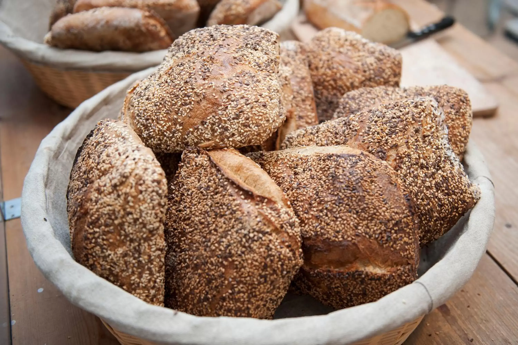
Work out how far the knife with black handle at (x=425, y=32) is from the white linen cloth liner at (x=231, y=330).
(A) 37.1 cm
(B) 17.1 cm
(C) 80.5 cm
(C) 80.5 cm
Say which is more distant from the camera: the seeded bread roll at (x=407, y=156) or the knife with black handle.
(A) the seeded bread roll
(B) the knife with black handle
(B) the knife with black handle
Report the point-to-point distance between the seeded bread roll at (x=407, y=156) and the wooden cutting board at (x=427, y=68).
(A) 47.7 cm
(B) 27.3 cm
(A) 47.7 cm
